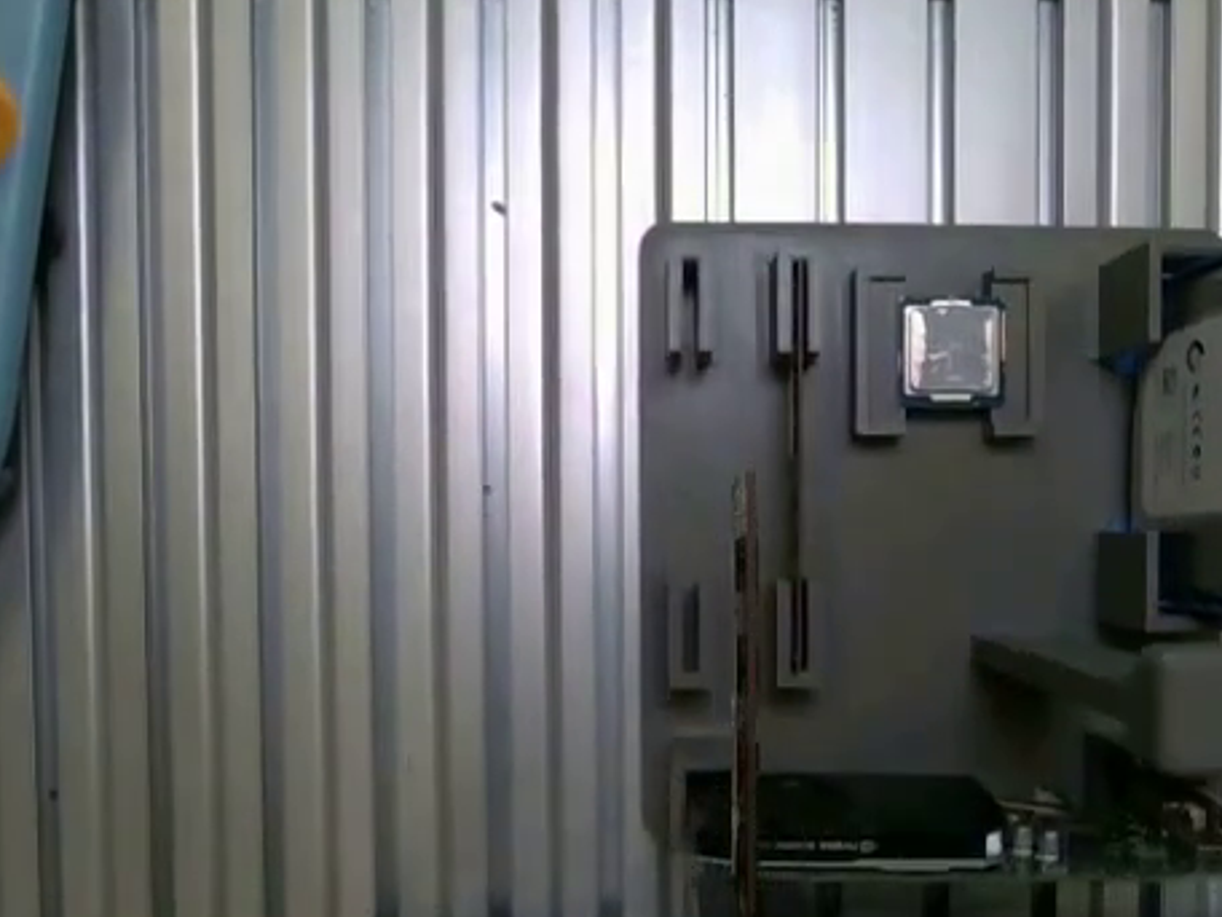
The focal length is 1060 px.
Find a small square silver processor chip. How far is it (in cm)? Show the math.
Pixel: (952, 336)
Edge pixels: (952, 301), (952, 406)
Span in pixels = 406 - 301 = 105 px
Actual span ≈ 3.5 cm
Distance = focal length × actual span / span in pixels = 1060 × 3.5 / 105 = 35.3 cm
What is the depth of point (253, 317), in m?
0.367
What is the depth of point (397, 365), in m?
0.370
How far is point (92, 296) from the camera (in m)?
0.365
